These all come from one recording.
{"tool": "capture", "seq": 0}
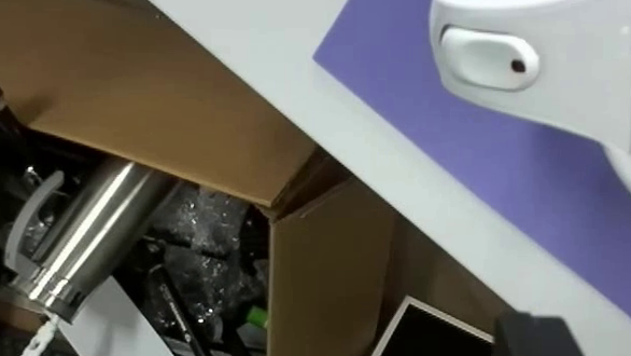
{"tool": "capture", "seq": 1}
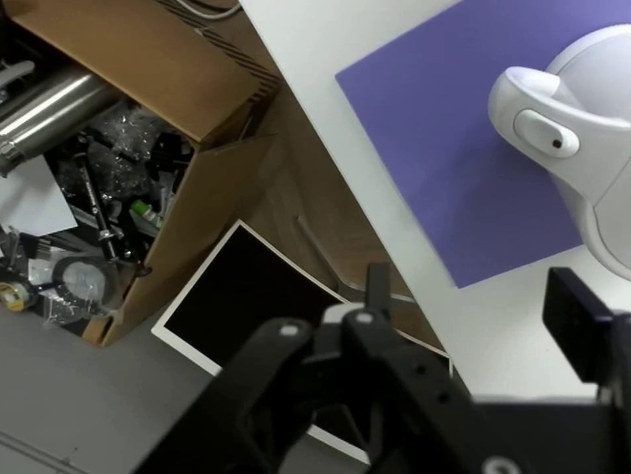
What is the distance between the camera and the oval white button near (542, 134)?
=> 266 mm
